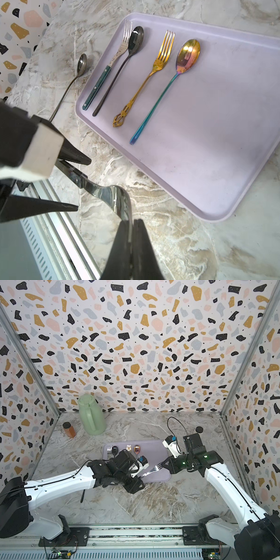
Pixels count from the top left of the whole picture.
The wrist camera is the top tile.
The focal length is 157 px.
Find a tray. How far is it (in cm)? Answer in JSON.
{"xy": [226, 121], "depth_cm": 24.5}
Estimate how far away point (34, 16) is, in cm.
56.9
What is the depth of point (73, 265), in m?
0.320
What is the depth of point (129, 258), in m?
0.067
